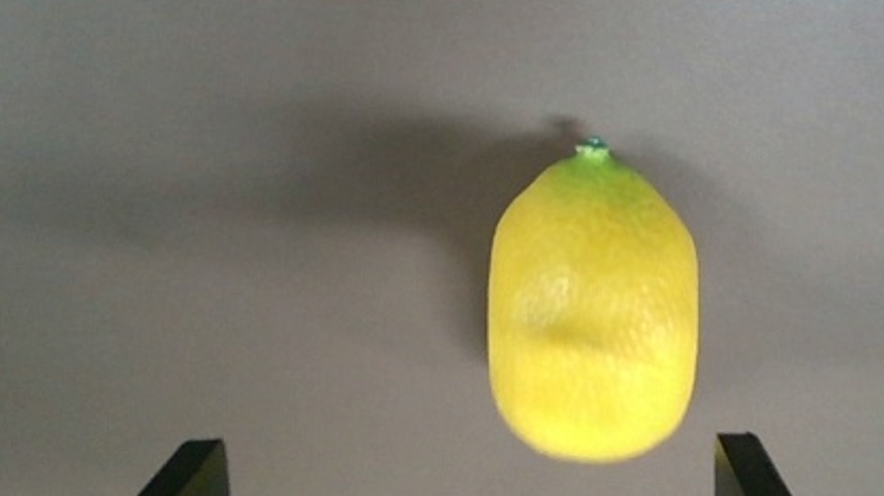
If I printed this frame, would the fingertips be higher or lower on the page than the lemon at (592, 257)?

Lower.

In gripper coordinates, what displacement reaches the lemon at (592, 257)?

Right: 0.027 metres, up: 0.028 metres, forward: 0.039 metres.

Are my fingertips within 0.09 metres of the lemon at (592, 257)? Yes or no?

Yes.

